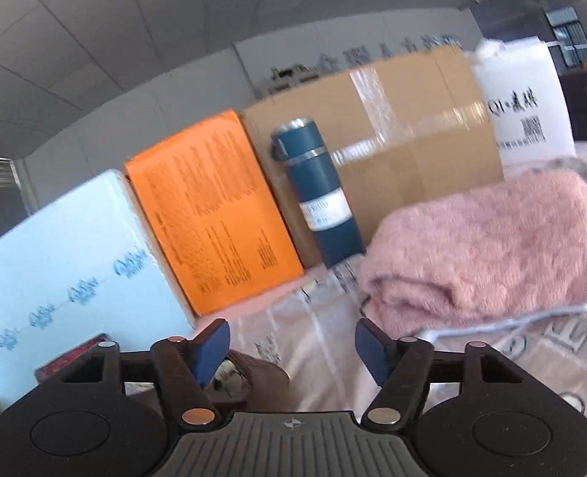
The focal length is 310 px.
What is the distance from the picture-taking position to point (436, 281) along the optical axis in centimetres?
21.8

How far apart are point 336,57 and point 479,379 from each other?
4.672 m

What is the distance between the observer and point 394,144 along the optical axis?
483 millimetres

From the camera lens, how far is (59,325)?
0.374 meters

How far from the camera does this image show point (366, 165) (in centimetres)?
48.9

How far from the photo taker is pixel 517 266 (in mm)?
195

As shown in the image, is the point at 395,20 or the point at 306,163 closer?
the point at 306,163

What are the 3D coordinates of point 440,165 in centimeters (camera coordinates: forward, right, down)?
(49.0, 25.2, -12.7)

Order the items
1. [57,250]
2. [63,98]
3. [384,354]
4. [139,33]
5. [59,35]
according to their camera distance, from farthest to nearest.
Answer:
[63,98] > [139,33] > [59,35] > [57,250] > [384,354]

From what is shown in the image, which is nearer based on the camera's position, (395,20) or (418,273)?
(418,273)

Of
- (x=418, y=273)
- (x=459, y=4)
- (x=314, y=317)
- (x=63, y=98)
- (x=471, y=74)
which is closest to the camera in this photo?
(x=418, y=273)

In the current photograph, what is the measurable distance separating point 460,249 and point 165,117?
4172mm

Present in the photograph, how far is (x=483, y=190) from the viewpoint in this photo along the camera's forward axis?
0.264 meters

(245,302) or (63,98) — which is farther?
(63,98)

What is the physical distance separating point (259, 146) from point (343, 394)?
37.7 centimetres

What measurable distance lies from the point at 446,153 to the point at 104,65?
345.0 centimetres

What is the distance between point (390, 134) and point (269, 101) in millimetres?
200

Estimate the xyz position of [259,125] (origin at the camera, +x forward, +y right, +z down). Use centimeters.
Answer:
(46.9, -5.3, -17.6)

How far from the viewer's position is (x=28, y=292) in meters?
0.351

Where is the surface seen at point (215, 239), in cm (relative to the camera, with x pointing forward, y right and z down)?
(49.5, -12.4, 0.1)

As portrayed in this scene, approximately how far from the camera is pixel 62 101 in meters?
2.633

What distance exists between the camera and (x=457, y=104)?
1.517ft

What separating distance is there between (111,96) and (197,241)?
13.388ft
